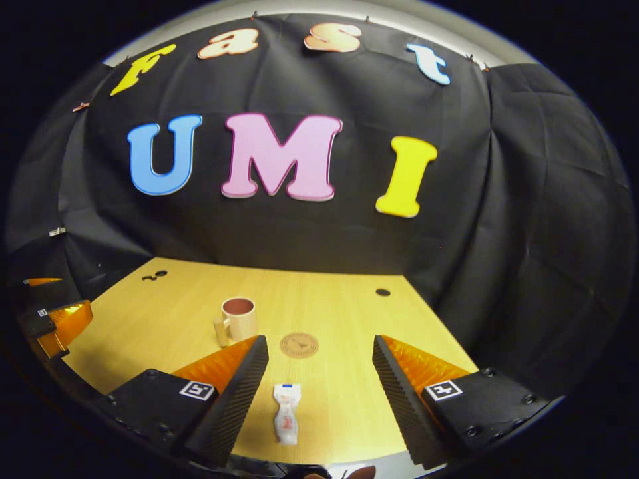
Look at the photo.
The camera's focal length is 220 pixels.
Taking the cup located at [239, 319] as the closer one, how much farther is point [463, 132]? 16.7 cm more distance.
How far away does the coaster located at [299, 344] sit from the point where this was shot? Maybe 43.6 cm.
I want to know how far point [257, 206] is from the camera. Close to 67.2 cm.
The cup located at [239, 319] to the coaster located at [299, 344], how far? Looks like 15.4 cm.
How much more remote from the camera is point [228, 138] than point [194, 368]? Point [228, 138] is farther by 47.1 cm.
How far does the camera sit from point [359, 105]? Roughly 53.7 cm from the viewpoint.
